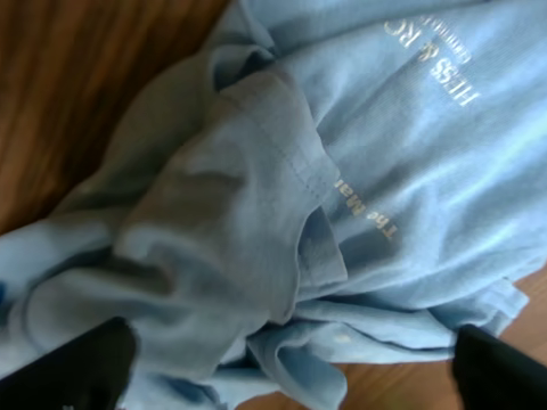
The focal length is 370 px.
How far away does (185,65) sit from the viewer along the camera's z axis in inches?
5.03

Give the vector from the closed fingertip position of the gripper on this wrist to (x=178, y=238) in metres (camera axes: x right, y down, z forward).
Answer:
(-0.035, -0.023, 0.025)

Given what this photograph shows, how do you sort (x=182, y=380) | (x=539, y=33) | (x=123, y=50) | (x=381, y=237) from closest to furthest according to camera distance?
(x=539, y=33) < (x=123, y=50) < (x=381, y=237) < (x=182, y=380)

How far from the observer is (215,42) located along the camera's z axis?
13.0 cm

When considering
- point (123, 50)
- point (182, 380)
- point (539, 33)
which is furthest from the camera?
point (182, 380)

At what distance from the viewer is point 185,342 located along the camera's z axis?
14.5 cm

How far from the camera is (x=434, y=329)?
0.614 feet

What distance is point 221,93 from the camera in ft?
0.39

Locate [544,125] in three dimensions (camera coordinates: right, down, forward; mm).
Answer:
(101, -30, 132)

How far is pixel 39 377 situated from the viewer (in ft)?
0.21

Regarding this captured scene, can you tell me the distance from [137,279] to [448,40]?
5.39 inches

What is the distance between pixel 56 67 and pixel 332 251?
0.13m

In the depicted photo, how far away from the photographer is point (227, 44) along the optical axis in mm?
127

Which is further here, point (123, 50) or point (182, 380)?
point (182, 380)

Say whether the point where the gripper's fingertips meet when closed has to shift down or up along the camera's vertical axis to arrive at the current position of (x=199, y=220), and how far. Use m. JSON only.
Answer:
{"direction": "up", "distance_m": 0.029}

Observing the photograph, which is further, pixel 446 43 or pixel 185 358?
pixel 185 358

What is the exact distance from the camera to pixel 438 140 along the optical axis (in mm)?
139

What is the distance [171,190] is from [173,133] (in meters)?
0.02

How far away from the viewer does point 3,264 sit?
16.2 centimetres

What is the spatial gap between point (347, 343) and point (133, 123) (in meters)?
0.15

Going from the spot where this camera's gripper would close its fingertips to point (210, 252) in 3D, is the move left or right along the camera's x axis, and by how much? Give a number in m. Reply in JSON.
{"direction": "left", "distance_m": 0.024}

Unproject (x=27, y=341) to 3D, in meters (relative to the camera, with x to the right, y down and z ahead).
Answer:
(-0.094, 0.052, 0.146)

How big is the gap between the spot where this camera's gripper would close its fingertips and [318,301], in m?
0.10

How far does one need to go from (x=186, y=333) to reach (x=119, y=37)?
112 mm

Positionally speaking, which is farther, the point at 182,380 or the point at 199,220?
the point at 182,380

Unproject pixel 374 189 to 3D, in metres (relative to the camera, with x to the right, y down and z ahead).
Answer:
(0.043, -0.006, 0.155)

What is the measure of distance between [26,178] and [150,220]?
0.08 meters
